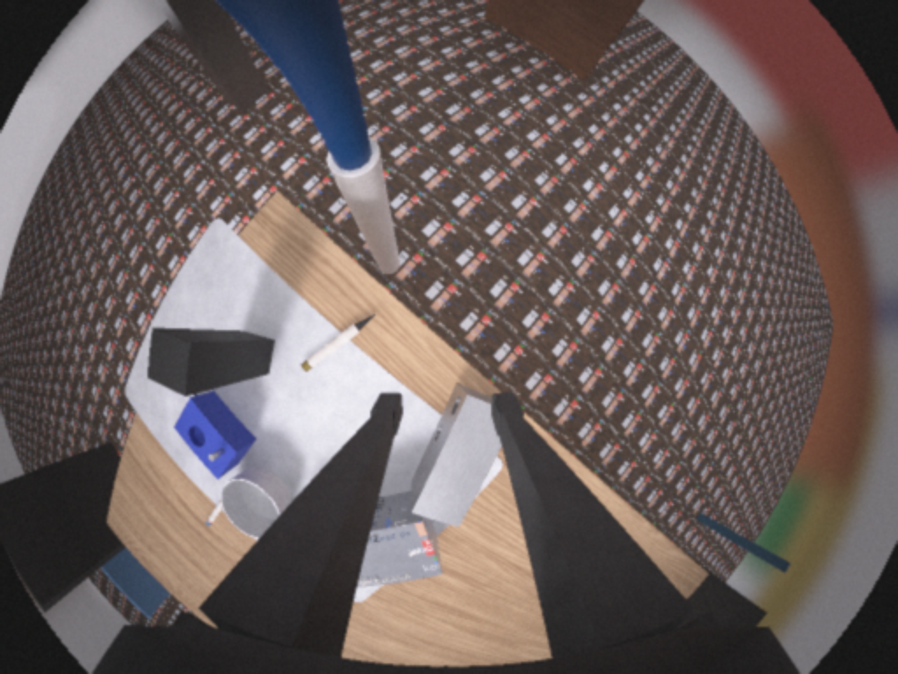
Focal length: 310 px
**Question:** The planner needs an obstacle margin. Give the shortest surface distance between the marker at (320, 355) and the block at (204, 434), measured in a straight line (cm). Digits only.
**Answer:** 16.0

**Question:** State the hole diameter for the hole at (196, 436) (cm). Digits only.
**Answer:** 3.7

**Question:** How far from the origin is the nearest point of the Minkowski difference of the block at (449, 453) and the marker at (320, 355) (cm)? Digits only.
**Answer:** 16.0

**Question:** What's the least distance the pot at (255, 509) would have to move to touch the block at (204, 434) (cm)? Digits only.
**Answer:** 1.2

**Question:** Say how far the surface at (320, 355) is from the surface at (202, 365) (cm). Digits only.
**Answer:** 19.1

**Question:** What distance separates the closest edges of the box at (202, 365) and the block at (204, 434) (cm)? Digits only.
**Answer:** 7.4

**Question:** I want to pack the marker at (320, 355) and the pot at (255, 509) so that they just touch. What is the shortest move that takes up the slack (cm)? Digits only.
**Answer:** 19.7

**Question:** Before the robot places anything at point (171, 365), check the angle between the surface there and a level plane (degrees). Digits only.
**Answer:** 0

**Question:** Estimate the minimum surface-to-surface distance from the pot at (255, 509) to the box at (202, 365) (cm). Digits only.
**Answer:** 16.6

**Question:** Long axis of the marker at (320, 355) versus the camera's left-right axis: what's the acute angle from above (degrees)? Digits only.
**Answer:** 35

